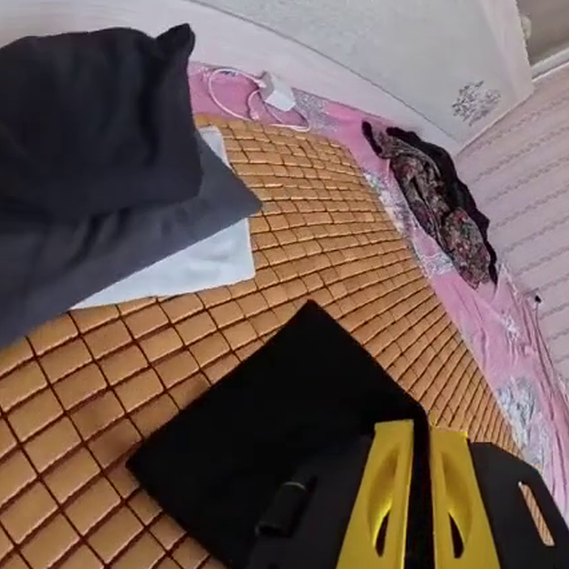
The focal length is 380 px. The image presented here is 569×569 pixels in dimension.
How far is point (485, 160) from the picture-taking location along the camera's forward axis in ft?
5.724

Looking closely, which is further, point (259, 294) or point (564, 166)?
point (564, 166)

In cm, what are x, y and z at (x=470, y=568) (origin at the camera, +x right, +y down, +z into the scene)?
(3.3, 5.4, 5.1)

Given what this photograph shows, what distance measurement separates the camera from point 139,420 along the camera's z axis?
0.291m

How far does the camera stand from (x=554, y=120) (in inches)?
58.55

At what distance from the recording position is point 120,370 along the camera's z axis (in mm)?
306

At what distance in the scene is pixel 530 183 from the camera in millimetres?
1614

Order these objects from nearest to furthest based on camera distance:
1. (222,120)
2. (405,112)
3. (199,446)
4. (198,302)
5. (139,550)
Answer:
1. (139,550)
2. (199,446)
3. (198,302)
4. (222,120)
5. (405,112)

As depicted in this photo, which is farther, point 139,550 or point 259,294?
point 259,294

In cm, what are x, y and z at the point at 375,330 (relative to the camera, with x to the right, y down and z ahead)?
(14.0, 6.9, 57.3)

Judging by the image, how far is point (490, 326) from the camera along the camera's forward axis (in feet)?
3.333

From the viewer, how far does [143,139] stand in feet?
1.028

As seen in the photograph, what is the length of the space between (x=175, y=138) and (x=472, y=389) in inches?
27.34

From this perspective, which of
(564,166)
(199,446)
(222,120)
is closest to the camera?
(199,446)

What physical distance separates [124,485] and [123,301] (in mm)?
157

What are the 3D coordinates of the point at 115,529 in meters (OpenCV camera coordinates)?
(-0.135, 0.153, 0.227)

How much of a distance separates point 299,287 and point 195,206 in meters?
0.188

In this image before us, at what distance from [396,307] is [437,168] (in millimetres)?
714

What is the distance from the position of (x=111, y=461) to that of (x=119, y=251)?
0.160 meters

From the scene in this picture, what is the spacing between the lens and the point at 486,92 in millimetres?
1310

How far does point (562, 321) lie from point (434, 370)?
1.495m

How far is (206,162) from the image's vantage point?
0.415 meters
